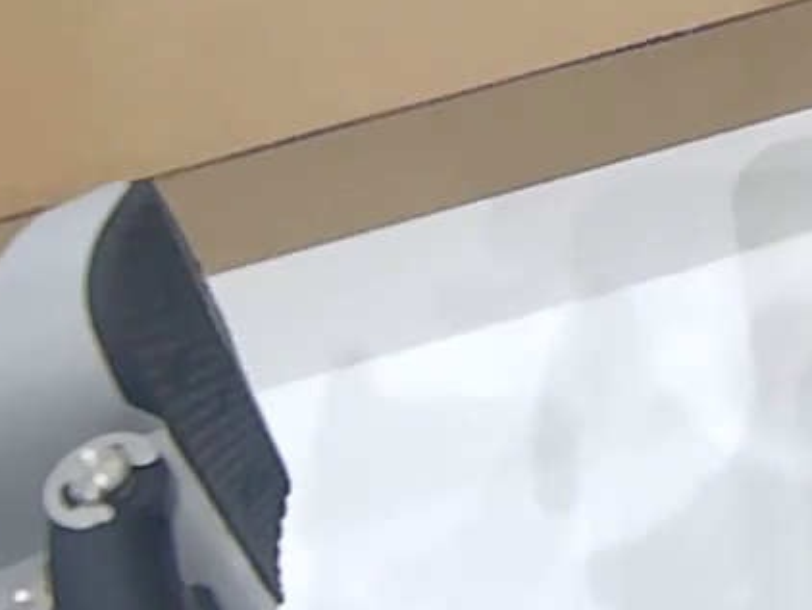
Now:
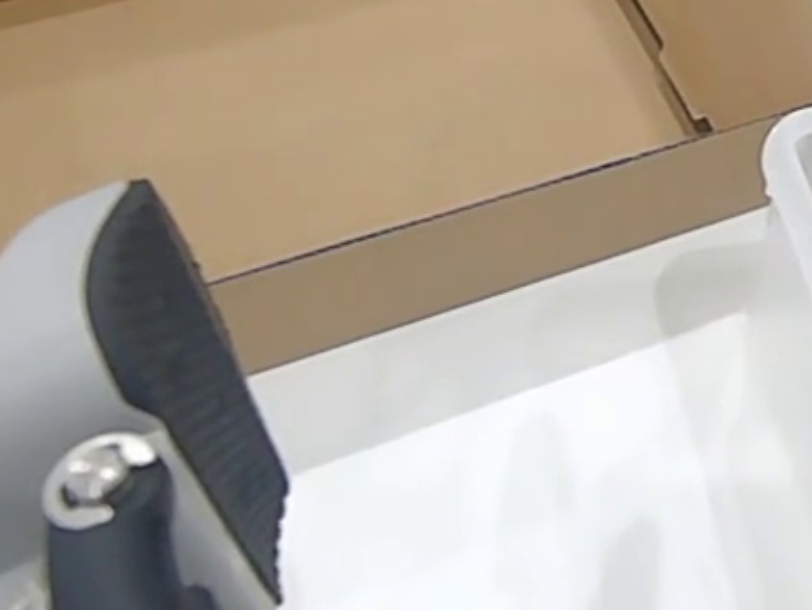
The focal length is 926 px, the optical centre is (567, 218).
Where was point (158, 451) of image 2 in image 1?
on the gripper
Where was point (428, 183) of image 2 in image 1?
[478, 39]
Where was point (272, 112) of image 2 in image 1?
out of view
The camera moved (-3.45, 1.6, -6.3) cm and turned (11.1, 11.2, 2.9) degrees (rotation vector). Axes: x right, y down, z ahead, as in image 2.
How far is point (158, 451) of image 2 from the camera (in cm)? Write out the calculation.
Same point in image 1: it moves with the camera, so can't triangulate
Depth ≈ 8.7 cm
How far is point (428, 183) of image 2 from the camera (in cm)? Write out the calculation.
Same point in image 1: (478, 39)
Lens distortion: small
Without the rotation = (478, 39) rotated by (-11.1, -11.2, -2.9) degrees = (288, 227)
Parallax in x = 288 - 428 = -140 px
Pixels from centre = 288 - 567 = -279 px
Depth = (focal length * move right - pixels from centre * move ahead) / parallax = (926 * (-3.45) - (-279) * (-6.3)) / (-140) = (-3194.7 - 1757.7) / (-140) = -4952.4 / (-140) = 35.4 cm
